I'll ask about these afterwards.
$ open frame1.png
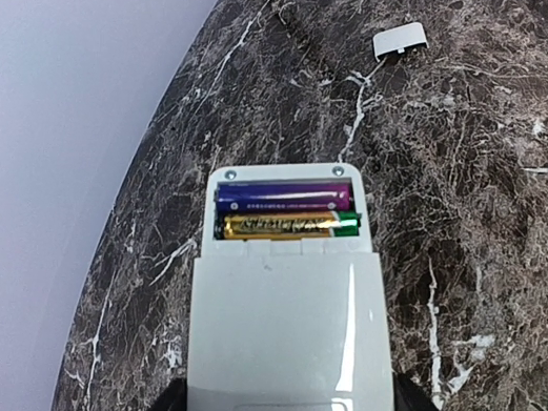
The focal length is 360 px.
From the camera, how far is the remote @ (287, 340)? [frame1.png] about 9.0 centimetres
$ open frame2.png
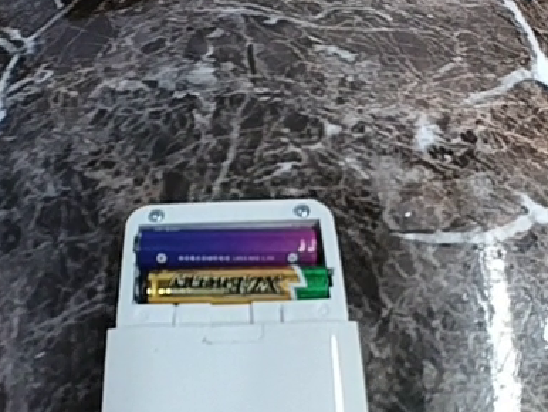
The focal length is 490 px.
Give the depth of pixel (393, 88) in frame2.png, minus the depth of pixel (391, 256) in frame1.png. -8.9 centimetres
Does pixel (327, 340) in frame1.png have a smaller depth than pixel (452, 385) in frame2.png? yes
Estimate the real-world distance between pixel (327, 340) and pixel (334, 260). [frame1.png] about 2.3 centimetres
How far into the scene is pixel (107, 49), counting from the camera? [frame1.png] about 52.0 centimetres
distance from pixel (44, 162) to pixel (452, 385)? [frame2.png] about 14.5 centimetres
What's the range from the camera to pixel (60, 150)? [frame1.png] about 47.9 centimetres
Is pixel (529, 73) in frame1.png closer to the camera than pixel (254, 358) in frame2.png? no
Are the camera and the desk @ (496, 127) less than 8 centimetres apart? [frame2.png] no
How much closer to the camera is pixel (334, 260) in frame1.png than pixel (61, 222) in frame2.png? 4.1 centimetres
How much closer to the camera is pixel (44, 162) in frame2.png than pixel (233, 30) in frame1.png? 38.4 centimetres
